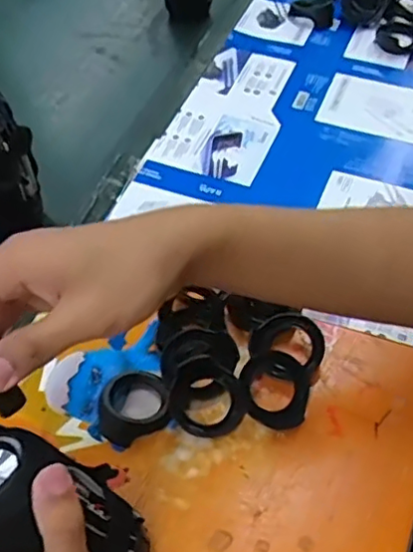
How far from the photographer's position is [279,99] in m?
0.789

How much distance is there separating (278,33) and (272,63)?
0.214ft

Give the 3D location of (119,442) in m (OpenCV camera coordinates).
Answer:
(-0.071, 0.139, 0.504)

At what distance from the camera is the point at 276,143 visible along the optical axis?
739 mm

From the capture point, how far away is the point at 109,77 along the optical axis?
870 mm

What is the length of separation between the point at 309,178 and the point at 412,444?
0.344 metres

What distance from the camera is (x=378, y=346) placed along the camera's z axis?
54.6 centimetres

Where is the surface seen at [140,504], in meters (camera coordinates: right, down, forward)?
(-0.052, 0.180, 0.468)

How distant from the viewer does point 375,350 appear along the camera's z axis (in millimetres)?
544

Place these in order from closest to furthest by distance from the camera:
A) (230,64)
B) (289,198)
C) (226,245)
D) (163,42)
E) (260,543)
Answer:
1. (226,245)
2. (260,543)
3. (289,198)
4. (230,64)
5. (163,42)

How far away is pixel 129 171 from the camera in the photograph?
2.350ft

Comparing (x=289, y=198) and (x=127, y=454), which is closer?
(x=127, y=454)

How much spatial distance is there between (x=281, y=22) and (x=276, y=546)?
0.716 meters

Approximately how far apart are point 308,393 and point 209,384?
0.282ft

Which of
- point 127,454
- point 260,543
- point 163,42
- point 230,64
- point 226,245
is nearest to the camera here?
point 226,245

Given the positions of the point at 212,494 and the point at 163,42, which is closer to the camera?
the point at 212,494

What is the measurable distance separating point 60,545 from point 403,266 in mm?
281

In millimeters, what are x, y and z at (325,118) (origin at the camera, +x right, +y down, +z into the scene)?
(149, -191, 766)

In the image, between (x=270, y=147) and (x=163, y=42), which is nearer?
(x=270, y=147)

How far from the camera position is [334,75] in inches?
31.98

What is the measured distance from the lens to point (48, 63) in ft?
4.166

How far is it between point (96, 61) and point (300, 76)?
28.0 cm

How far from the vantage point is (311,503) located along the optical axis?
1.500ft
